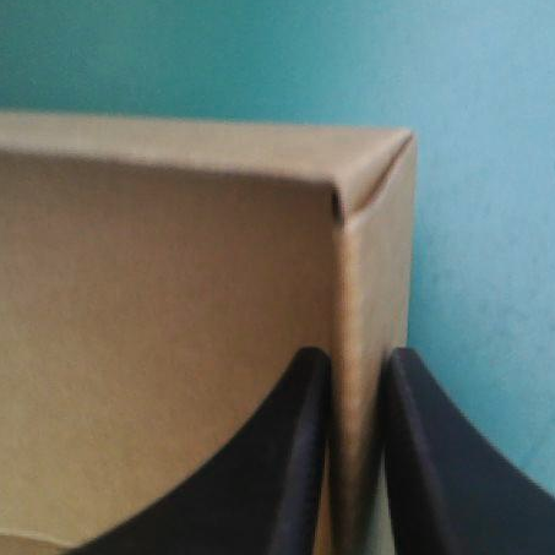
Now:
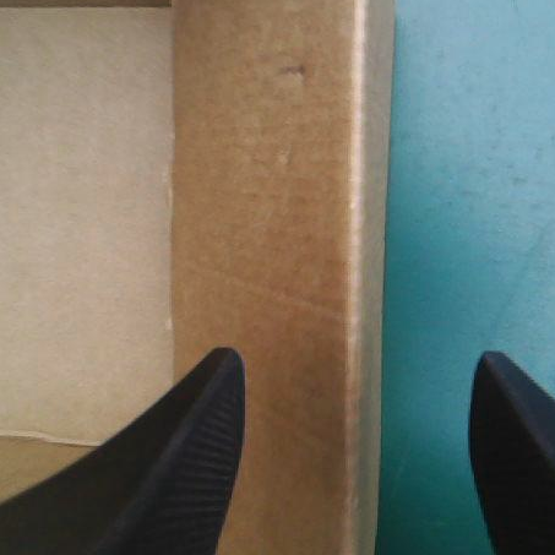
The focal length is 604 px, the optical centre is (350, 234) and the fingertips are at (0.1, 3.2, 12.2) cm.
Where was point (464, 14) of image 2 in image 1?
[512, 177]
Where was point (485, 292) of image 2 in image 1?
[518, 430]
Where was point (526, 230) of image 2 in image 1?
out of view
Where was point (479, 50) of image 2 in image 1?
[523, 209]
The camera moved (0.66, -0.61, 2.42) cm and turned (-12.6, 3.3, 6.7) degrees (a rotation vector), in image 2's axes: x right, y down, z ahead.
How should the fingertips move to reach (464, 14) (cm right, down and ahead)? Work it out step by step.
In image 1: (512, 177)
Lens distortion: small
With the camera's turn undone = (512, 177) rotated by (12.6, -3.3, -6.7) degrees = (466, 22)
Disparity in y = 22 - 14 = 8 px, too small to triangulate
Depth by eye ≈ 22.5 cm
Right of the camera = (x - centre x) * depth / focal length = (464 - 350) * 22.5 / 604 = 4.2 cm
Down from the camera = (y - centre y) * depth / focal length = (14 - 234) * 22.5 / 604 = -8.2 cm
From the fingertips = (right, down, depth) - fingertips = (4.2, -8.2, 22.5) - (0.1, 3.2, 12.2) = (4.1, -11.4, 10.3) cm
Between the fingers? no
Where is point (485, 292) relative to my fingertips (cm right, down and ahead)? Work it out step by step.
In image 1: (518, 430)
Lens distortion: small
With the camera's turn undone = (518, 430) rotated by (12.6, -3.3, -6.7) degrees = (488, 272)
Disparity in y = 272 - 292 = -20 px
Pixels from centre = 272 - 234 = 38 px
Depth = (focal length * move down - pixels from centre * move ahead) / disparity = (604 * (-0.61) - 38 * 2.42) / (-20) = (-368.44 - 91.96) / (-20) = -460.4 / (-20) = 23.0 cm
Right of the camera = (x - centre x) * depth / focal length = (485 - 350) * 23.0 / 604 = 5.1 cm
Down from the camera = (y - centre y) * depth / focal length = (292 - 234) * 23.0 / 604 = 2.2 cm
From the fingertips = (right, down, depth) - fingertips = (5.1, 2.2, 23.0) - (0.1, 3.2, 12.2) = (5.0, -1.0, 10.8) cm
Between the fingers? no
